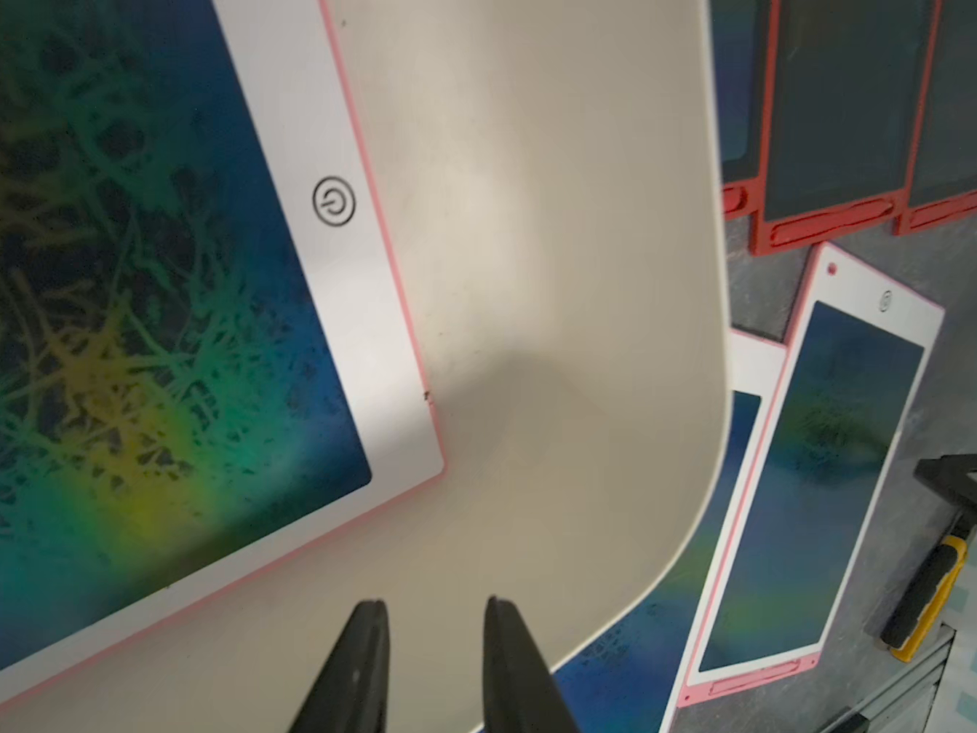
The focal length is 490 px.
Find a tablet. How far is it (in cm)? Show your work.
Location: (861, 335)
Opposite edges: (759, 684), (880, 273)
Apparent span = sqrt((880 - 759)^2 + (684 - 273)^2) = 428 px
True span ≈ 29.3 cm
Depth = focal length * true span / apparent span = 490 * 29.3 / 428 = 33.5 cm
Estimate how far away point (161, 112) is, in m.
0.126
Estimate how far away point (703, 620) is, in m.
0.320
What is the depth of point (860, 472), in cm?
36.5
